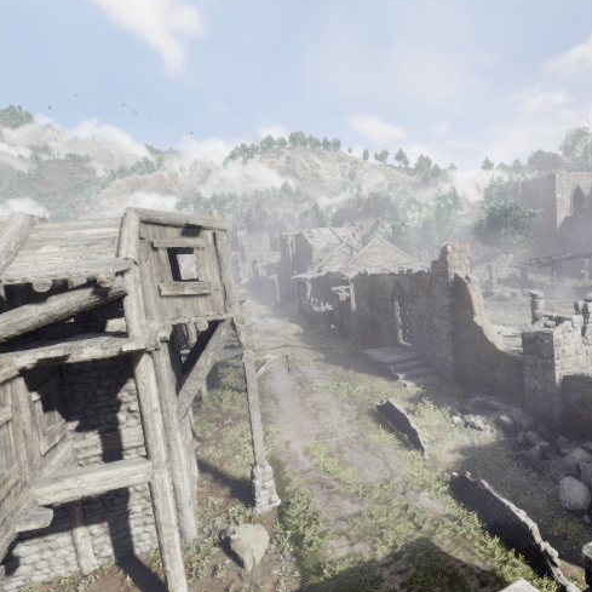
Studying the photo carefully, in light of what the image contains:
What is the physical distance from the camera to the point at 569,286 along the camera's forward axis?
34959mm

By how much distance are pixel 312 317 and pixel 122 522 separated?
112ft

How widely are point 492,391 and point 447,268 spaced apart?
5925 mm

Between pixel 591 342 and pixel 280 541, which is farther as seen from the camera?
pixel 591 342

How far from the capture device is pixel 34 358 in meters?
7.81

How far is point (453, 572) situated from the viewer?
8960 millimetres

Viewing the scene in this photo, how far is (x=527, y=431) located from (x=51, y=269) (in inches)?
597

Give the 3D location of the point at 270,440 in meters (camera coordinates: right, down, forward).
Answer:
(-1.00, 5.73, 15.42)

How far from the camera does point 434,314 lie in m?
19.9

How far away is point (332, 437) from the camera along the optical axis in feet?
50.4

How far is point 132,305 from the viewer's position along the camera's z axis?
8.28 metres

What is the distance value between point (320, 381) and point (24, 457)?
44.9ft

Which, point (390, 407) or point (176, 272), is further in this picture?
point (390, 407)

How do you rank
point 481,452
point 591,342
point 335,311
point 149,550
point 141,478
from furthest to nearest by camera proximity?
point 335,311 > point 591,342 > point 481,452 > point 149,550 > point 141,478

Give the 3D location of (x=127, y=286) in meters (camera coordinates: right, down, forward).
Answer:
(-3.55, -0.20, 8.24)

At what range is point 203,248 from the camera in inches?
426

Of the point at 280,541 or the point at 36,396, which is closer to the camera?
the point at 36,396

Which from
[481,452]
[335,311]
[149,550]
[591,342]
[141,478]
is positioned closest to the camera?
[141,478]

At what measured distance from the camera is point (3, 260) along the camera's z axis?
25.2ft

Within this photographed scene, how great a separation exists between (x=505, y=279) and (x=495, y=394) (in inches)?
966

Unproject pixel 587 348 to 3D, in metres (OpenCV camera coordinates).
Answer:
(10.93, 1.95, 14.38)

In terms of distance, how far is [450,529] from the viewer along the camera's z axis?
10111 millimetres

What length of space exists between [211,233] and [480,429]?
12256mm
